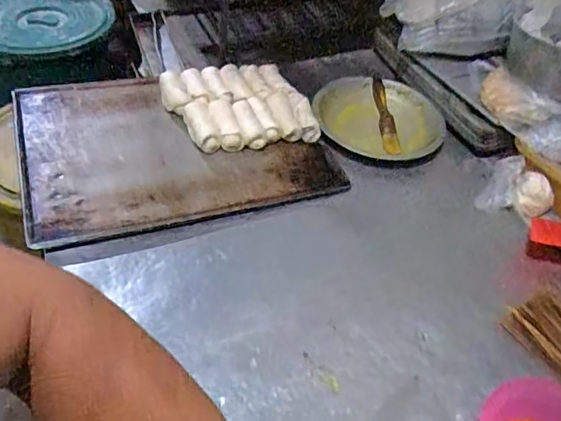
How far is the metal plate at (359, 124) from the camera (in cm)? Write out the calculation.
Opposite edges: (311, 108), (446, 126)
Physical size ≈ 23.2 cm
Size in pixels = √((446 - 311)² + (126 - 108)²) = 136 px
Focal length ≈ 540 px
Distance from the camera = focal length × physical size / size in pixels = 540 × 23.2 / 136 = 92.1 cm
